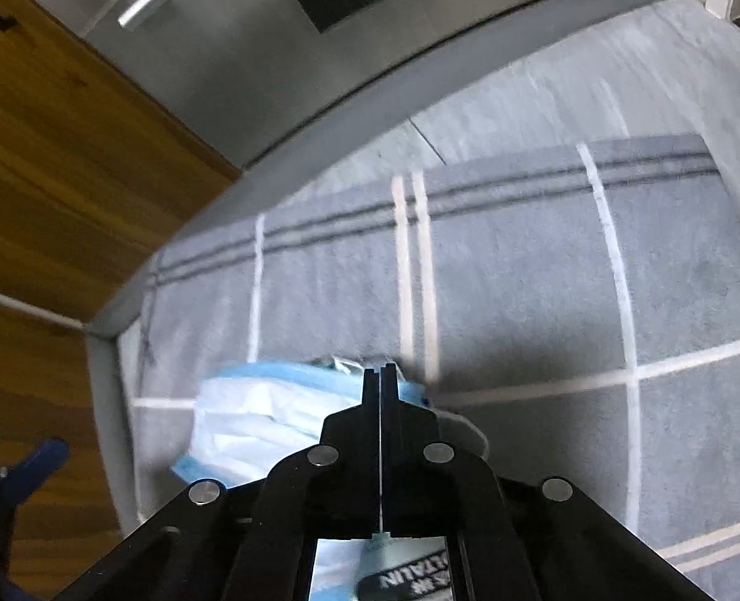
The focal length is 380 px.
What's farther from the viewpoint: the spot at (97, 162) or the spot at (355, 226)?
The spot at (97, 162) is farther.

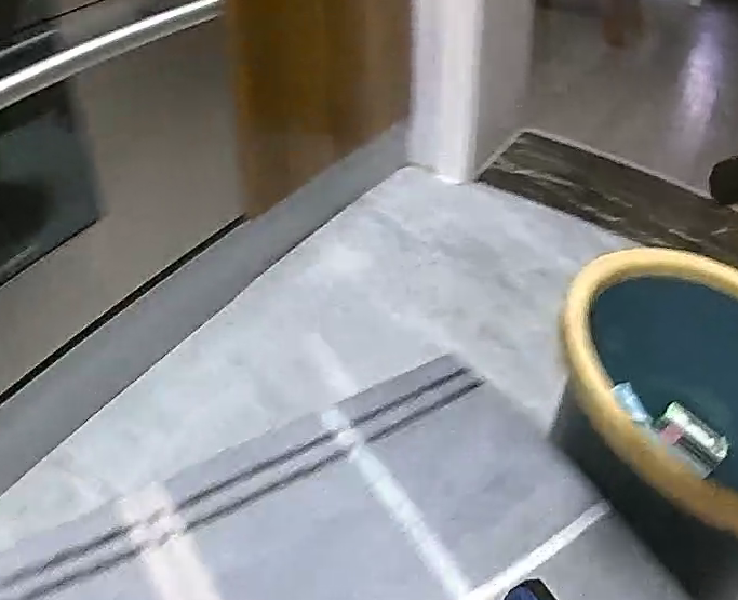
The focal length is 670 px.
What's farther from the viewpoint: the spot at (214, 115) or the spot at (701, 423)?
The spot at (214, 115) is farther.

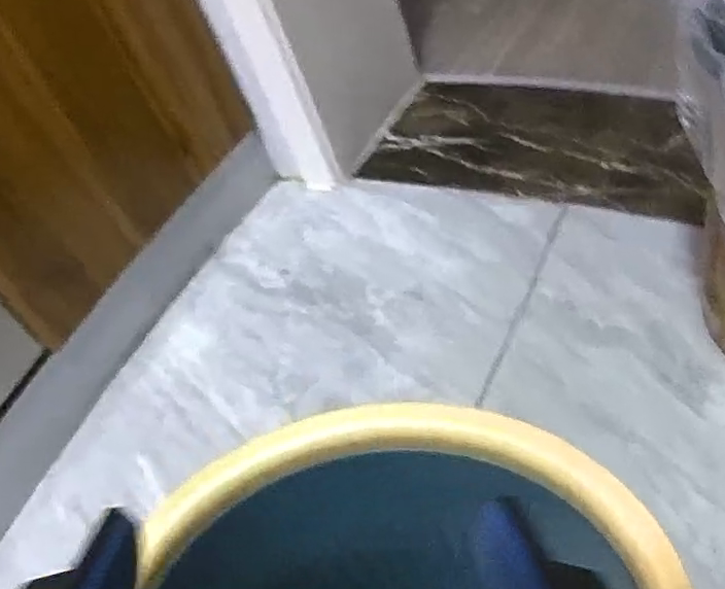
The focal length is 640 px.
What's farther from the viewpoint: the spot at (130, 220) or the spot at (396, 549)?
The spot at (130, 220) is farther.

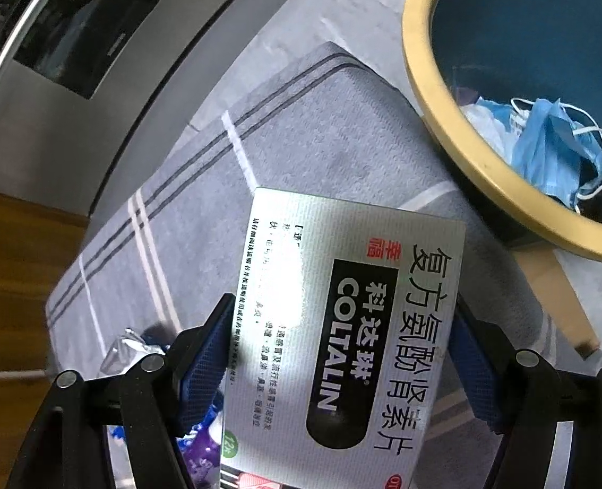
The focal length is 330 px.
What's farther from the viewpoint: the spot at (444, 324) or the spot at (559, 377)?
The spot at (444, 324) is farther.

